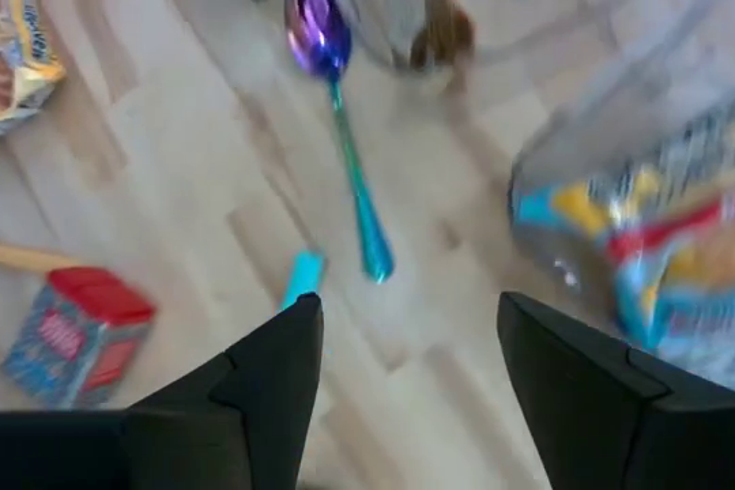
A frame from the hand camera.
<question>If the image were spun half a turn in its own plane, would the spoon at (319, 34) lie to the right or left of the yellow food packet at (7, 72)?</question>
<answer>Left</answer>
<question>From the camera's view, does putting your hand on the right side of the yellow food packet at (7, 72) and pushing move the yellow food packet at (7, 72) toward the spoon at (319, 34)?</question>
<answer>No</answer>
